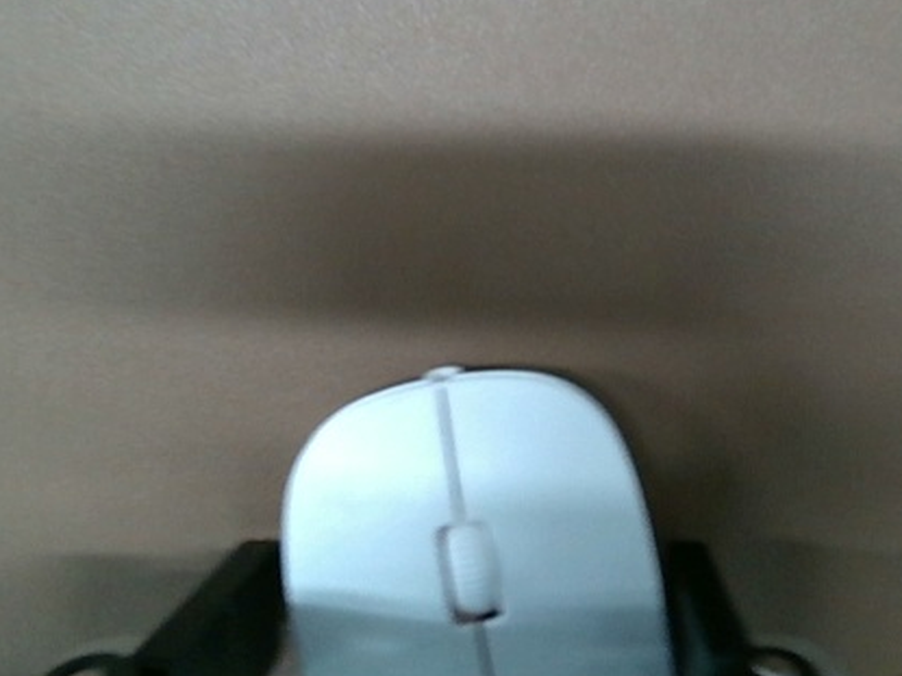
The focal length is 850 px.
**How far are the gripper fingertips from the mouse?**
3.6 cm

